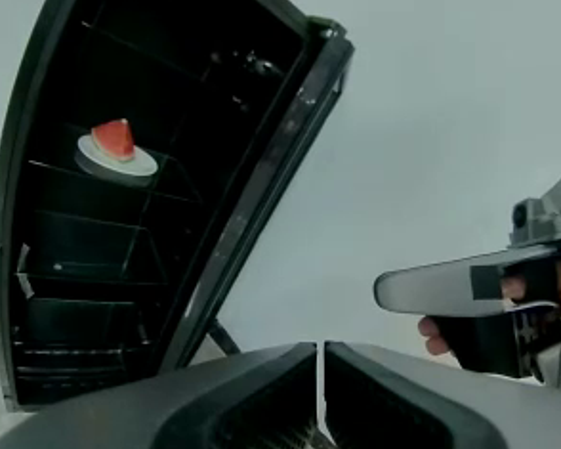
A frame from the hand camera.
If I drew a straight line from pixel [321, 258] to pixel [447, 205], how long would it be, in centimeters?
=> 39.0 cm
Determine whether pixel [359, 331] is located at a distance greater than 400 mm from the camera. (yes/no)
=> yes
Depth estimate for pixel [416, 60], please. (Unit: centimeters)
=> 62.5 cm
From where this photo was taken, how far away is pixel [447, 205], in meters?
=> 0.635 m
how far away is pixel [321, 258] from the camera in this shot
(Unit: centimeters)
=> 85.4 cm
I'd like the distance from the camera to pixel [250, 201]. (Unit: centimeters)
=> 50.5 cm
